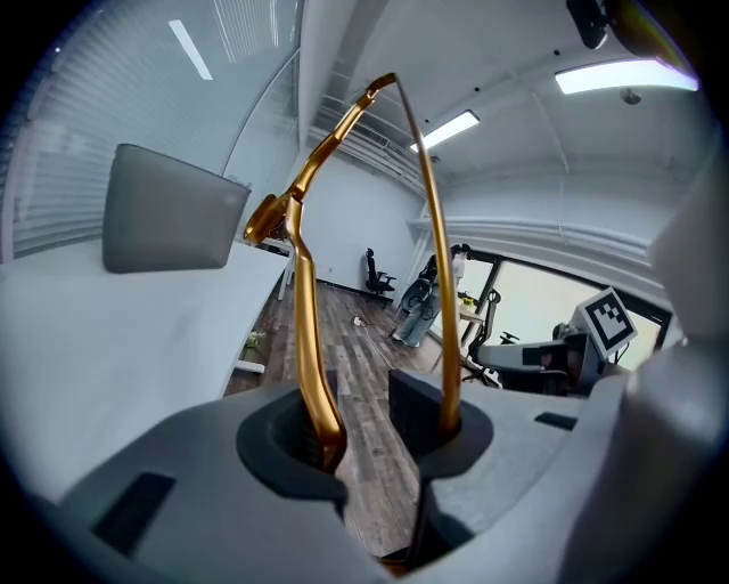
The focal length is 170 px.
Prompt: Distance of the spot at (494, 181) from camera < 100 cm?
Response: No.

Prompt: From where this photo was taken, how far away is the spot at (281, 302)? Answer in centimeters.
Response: 214.1 cm.

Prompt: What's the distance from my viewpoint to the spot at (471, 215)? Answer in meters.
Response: 2.826 m.

